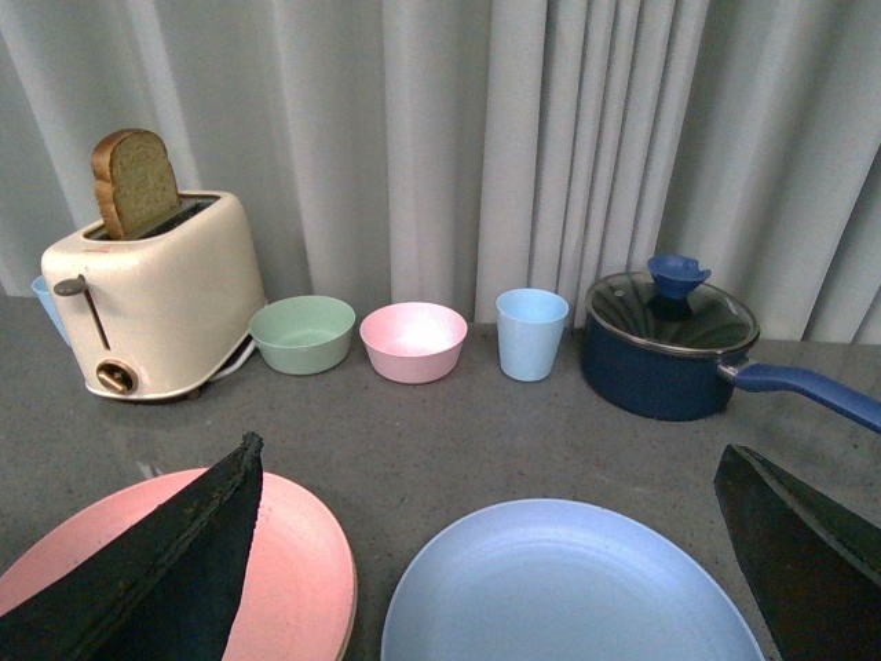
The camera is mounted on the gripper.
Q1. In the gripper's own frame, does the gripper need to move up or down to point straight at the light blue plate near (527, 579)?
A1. Shift down.

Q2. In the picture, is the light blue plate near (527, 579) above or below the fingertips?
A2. The light blue plate near (527, 579) appears below the fingertips in the picture.

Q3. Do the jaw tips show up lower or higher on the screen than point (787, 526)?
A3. In the picture, the jaw tips appear higher than point (787, 526).

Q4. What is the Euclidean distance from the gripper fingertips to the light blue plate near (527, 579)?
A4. About 325 millimetres from the light blue plate.

